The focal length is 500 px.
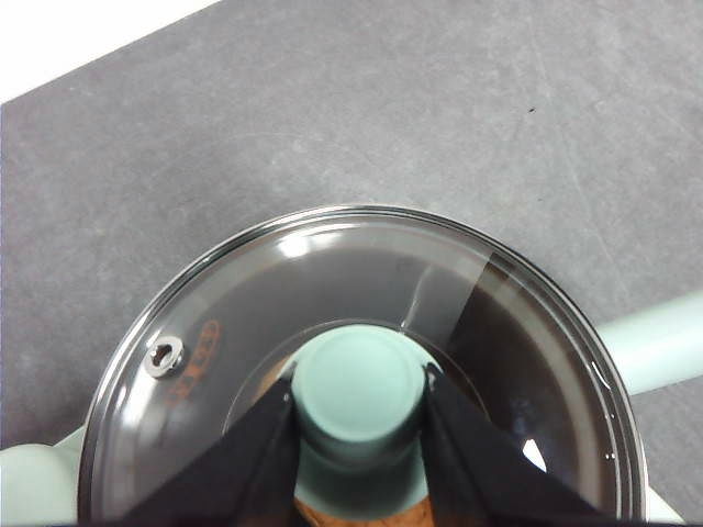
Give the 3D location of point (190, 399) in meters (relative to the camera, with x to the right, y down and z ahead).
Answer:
(-0.055, 0.044, 0.162)

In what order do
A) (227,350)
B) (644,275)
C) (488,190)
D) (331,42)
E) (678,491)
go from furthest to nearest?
(331,42)
(488,190)
(644,275)
(678,491)
(227,350)

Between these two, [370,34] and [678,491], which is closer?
[678,491]

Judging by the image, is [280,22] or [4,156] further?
[280,22]

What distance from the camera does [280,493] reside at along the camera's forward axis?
0.089m

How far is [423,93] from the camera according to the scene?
0.418 m

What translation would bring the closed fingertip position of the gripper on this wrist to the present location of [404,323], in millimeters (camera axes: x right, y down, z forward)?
(15, -8, 58)

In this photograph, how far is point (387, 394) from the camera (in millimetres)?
107

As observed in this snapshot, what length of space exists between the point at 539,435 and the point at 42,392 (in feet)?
0.926

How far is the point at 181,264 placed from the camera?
13.34 inches

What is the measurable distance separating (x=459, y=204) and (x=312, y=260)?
0.678ft

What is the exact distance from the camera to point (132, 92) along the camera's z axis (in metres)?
0.417

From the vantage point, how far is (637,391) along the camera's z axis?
19.2 centimetres

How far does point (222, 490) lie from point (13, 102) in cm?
46.3

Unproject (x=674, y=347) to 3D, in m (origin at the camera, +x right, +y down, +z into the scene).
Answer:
(0.118, 0.031, 0.188)

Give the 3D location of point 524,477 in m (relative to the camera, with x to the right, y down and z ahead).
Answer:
(0.025, 0.032, 0.075)

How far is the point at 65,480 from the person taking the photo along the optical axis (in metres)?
0.197

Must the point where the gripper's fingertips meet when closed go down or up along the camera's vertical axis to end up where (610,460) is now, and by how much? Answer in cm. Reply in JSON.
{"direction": "down", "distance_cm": 2.8}

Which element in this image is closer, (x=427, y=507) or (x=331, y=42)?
(x=427, y=507)

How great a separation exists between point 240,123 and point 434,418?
13.97 inches

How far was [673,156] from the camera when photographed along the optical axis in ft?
1.258

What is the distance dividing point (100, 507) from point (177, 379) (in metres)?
0.040

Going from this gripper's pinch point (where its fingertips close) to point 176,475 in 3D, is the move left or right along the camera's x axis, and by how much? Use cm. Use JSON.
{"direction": "left", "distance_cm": 2.9}

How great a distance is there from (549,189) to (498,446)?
0.321m

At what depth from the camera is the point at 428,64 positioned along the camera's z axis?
436 mm

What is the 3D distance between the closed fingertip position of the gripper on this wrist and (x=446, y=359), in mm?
60

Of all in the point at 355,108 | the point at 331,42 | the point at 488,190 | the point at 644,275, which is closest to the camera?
the point at 644,275
